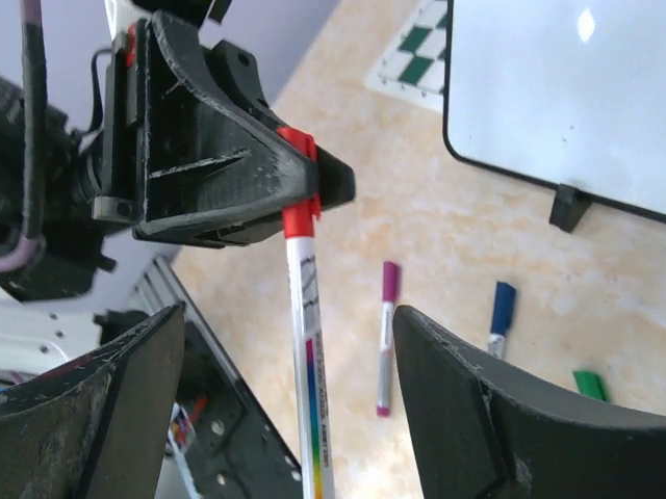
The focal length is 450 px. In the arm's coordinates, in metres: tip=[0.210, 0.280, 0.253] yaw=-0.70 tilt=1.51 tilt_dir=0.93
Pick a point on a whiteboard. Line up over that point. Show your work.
Whiteboard: pixel (594, 98)
Going straight down, the gripper lands at: (296, 318)
Error right in the picture ≈ 0.115 m
Error up in the picture ≈ 0.177 m
Picture right, in the arm's axes = (cos(yaw), sin(yaw)) = (cos(-0.70), sin(-0.70)) = (0.765, -0.644)
Picture up, in the arm's axes = (-sin(yaw), cos(yaw)) = (0.644, 0.765)
Move = error right × picture right + error up × picture up = 0.115 × (0.765, -0.644) + 0.177 × (0.644, 0.765) = (0.202, 0.061) m
Goal = tip + move = (0.210, 0.280) + (0.202, 0.061) = (0.412, 0.341) m
Distance to move = √(0.202² + 0.061²) = 0.211 m
Lined up before moving (within 0.02 m)? 0.211 ≥ 0.02, so no
